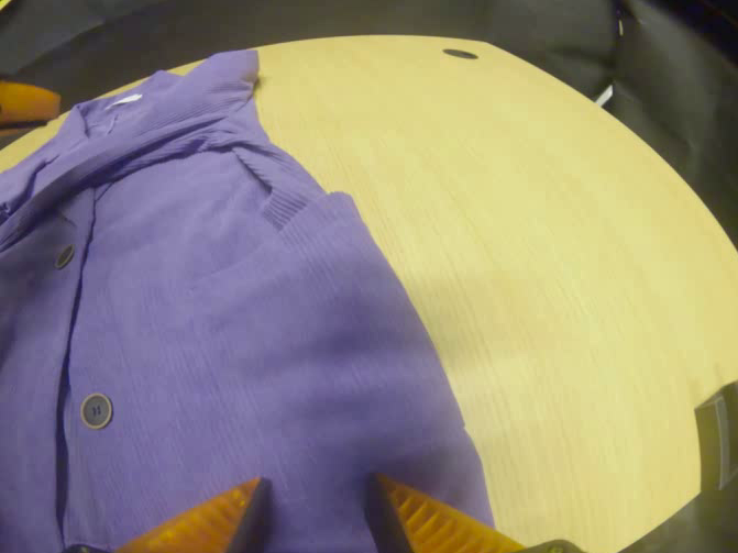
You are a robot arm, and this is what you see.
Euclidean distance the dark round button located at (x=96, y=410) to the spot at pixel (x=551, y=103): 0.516 m
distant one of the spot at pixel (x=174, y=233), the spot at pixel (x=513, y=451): the spot at pixel (x=174, y=233)
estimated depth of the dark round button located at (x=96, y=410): 0.120 m
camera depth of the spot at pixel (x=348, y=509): 0.104 m
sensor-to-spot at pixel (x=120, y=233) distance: 0.189 m
